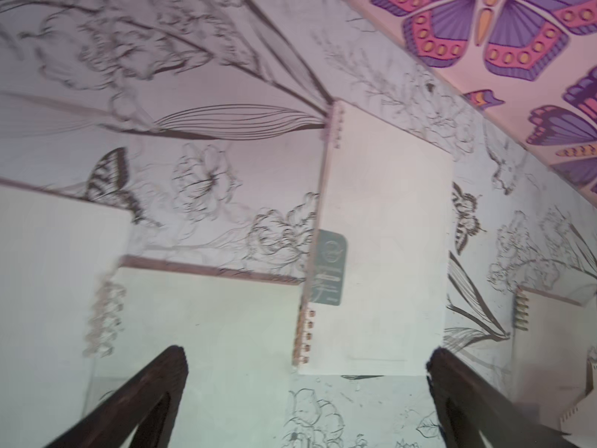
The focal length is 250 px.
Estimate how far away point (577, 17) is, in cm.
26.9
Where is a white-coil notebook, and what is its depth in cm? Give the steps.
Location: (386, 179)
Endpoints: (364, 374), (401, 130)
Size in pixels = √((401 − 364)² + (374 − 130)²) = 247 px
Real size ≈ 26.4 cm
Depth = focal length × real size ÷ size in pixels = 250 × 26.4 ÷ 247 = 26.7 cm
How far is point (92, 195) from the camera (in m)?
0.189
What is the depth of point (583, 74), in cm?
31.5
